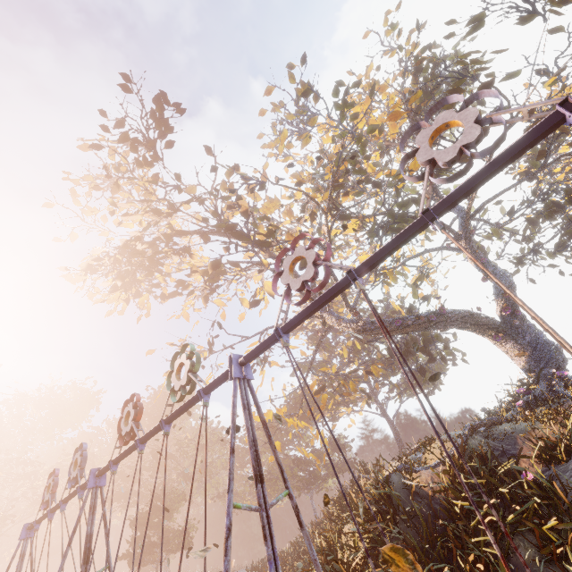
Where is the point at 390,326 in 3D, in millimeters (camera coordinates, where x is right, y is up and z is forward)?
(5398, -2108, 14828)

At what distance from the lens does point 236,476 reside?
51.9 m

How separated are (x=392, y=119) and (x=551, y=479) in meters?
15.4

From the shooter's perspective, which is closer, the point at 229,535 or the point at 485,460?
the point at 229,535

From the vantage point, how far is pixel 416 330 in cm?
1468

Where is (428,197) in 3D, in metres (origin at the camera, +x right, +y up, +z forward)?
(1.70, 1.05, 3.41)

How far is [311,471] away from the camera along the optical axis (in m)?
37.3

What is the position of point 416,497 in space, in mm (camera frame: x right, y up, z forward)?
(3794, -6167, 8344)

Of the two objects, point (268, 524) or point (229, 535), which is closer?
point (229, 535)

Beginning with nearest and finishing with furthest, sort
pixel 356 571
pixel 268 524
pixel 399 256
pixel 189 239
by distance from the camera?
pixel 268 524, pixel 356 571, pixel 189 239, pixel 399 256

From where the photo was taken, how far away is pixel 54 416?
5300 centimetres

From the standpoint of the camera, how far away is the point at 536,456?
912 centimetres

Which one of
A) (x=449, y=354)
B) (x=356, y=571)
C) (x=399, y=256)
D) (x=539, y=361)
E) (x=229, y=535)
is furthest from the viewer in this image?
(x=399, y=256)

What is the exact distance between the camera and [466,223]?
1862 centimetres

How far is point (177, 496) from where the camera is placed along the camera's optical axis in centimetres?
3095

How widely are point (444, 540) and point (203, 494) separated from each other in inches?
1985

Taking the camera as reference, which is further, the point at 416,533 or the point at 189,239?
the point at 189,239

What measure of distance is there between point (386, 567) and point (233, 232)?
1309 centimetres

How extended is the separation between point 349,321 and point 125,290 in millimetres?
14066

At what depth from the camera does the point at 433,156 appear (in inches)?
134

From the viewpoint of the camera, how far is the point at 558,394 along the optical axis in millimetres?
11750

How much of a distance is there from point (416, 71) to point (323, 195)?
46.4 feet

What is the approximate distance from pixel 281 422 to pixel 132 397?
3.94 metres
